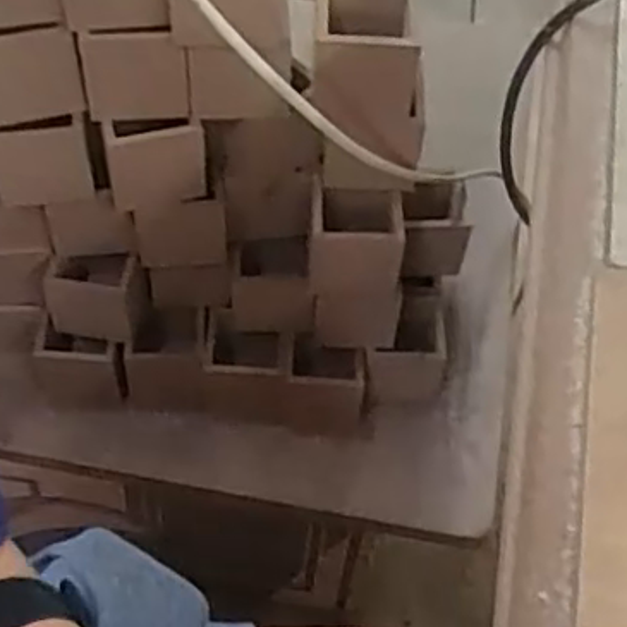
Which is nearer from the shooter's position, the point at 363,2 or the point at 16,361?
the point at 363,2

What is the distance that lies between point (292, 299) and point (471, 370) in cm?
18.0

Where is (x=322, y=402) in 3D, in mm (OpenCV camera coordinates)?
(6, 68, 747)

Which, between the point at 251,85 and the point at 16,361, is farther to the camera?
the point at 16,361

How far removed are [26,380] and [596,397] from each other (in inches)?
18.46

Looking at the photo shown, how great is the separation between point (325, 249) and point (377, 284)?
4.6 centimetres

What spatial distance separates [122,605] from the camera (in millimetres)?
495

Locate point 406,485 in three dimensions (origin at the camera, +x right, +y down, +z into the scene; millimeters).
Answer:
(71, 131, 745)

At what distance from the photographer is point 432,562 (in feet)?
3.943

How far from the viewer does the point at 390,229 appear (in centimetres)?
66.4

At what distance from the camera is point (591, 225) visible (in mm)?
562

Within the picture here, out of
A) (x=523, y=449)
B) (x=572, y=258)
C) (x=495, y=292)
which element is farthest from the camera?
(x=495, y=292)

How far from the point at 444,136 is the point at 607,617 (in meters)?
0.667

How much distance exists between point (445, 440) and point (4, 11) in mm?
444

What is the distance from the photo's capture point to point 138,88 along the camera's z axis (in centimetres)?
60.3

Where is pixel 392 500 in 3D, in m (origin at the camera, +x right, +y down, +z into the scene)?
(0.059, 0.141, 0.732)

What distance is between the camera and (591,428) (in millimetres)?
485

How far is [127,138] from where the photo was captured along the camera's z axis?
62.4 cm

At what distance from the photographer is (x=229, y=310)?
771 millimetres

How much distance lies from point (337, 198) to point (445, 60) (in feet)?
1.439

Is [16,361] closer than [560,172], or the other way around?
[560,172]

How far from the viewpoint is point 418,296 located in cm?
78.2

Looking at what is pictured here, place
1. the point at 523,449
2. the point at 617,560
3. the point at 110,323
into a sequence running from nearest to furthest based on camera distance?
the point at 617,560 → the point at 523,449 → the point at 110,323
